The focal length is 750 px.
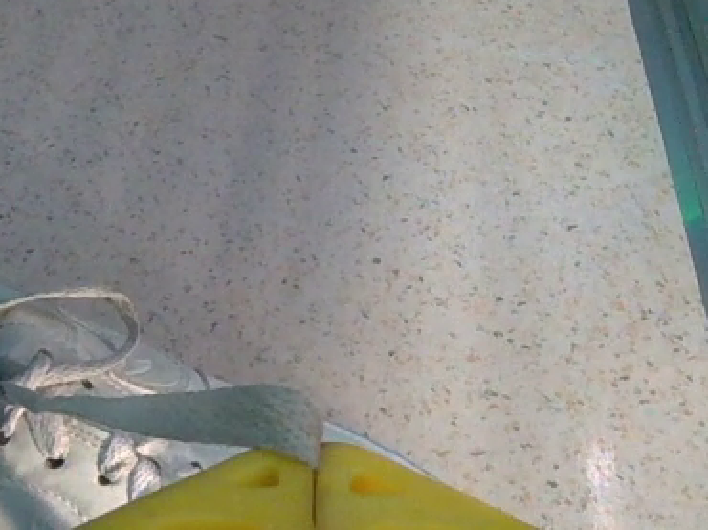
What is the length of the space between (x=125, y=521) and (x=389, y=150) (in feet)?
1.074

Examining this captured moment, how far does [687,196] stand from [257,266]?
23.0 centimetres

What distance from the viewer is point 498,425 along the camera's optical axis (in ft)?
1.018

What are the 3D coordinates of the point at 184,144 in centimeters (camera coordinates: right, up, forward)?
(-8.6, 6.1, 36.9)

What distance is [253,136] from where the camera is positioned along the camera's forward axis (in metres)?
0.379

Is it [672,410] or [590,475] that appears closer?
[590,475]

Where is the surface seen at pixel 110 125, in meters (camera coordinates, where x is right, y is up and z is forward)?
(-0.125, 0.072, 0.370)

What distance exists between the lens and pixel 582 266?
0.360 metres

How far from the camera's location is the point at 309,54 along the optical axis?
418 millimetres

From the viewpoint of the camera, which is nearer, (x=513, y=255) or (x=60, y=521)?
(x=60, y=521)

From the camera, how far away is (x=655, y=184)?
396mm

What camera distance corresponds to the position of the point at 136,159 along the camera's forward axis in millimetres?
361

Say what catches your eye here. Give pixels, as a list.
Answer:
- flat lace (106, 412)

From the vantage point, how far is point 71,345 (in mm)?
201

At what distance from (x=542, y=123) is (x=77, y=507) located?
31.4 cm

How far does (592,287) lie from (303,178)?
0.146 metres

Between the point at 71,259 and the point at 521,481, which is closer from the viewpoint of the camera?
the point at 521,481

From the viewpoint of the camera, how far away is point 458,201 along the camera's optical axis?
37.3cm
